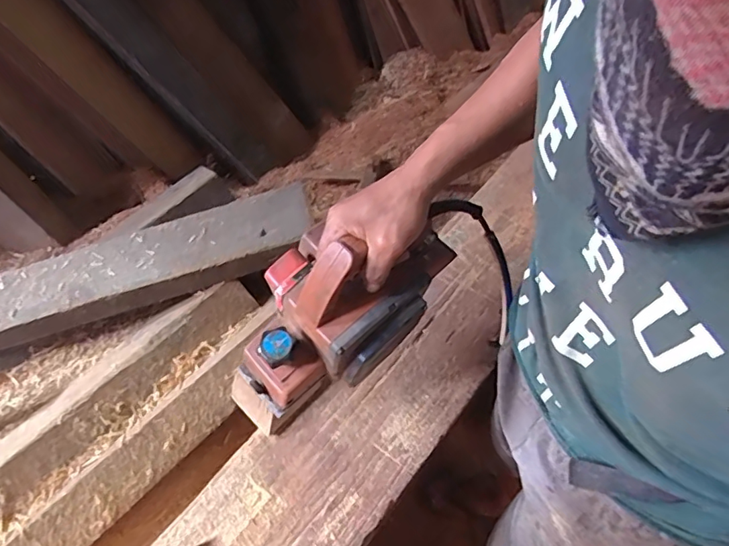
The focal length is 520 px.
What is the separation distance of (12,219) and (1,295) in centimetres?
22.9

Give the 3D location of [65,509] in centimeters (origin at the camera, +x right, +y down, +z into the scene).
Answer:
(-40.2, 31.8, 69.7)

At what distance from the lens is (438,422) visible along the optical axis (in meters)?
0.683

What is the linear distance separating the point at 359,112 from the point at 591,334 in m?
1.170

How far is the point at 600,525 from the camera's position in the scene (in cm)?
55.5

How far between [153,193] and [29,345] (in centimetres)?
39.8

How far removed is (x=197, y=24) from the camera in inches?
49.36

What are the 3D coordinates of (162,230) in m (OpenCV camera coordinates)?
(-0.330, -0.070, 0.849)

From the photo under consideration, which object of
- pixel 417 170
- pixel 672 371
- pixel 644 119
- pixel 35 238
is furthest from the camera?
pixel 35 238

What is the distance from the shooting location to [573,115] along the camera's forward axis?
0.984ft

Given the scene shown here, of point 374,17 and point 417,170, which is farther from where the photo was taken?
point 374,17

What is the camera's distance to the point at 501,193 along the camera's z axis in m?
0.887

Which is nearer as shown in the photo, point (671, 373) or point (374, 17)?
point (671, 373)

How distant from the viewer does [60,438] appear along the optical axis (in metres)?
0.726

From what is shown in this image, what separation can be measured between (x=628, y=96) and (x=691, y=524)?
477 mm

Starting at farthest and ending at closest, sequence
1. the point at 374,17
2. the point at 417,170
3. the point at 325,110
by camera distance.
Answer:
the point at 325,110
the point at 374,17
the point at 417,170

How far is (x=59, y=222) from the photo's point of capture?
105.7 cm

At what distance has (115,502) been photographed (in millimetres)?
721

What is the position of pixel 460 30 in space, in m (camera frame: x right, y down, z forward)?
(0.269, -0.677, 1.448)

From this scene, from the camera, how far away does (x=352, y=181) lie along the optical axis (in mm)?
1175

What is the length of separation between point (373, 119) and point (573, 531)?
102.2 cm

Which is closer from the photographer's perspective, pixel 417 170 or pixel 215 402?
pixel 417 170
